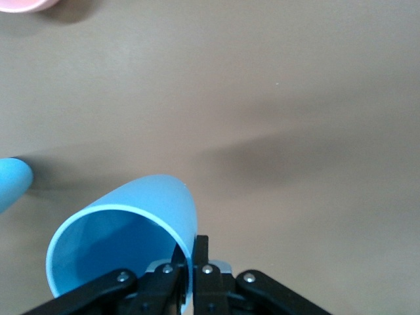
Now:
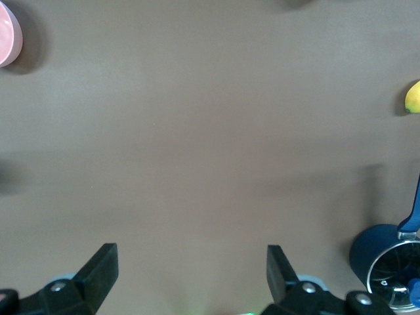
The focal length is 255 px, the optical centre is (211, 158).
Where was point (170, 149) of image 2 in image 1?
[299, 119]
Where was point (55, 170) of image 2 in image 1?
[131, 165]
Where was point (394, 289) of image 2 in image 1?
out of view
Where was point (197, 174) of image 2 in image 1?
[336, 152]
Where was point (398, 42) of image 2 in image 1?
out of view
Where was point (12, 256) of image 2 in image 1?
hidden
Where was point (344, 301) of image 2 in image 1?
on the gripper
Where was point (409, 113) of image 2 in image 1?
out of view
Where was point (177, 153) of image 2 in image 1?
[309, 125]
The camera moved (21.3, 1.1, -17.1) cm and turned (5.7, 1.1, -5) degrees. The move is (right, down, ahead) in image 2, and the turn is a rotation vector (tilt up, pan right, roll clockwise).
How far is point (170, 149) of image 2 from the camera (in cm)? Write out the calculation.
In image 1: (299, 119)
Lens distortion: small
With the camera's turn undone = (299, 119) rotated by (-5.7, -1.1, 5) degrees = (295, 152)
Shift in x = 295 - 170 = 125 px
Pixels from centre = 295 - 211 = 84 px
Depth = (focal length × move right - pixels from centre × move ahead) / shift = (255 × 21.3 - 84 × (-17.1)) / 125 = (5431.5 - (-1436.4)) / 125 = 6867.9 / 125 = 54.9 cm
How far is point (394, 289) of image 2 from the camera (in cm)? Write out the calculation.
In image 1: out of view, so can't triangulate
Depth by eye ≈ 53.0 cm
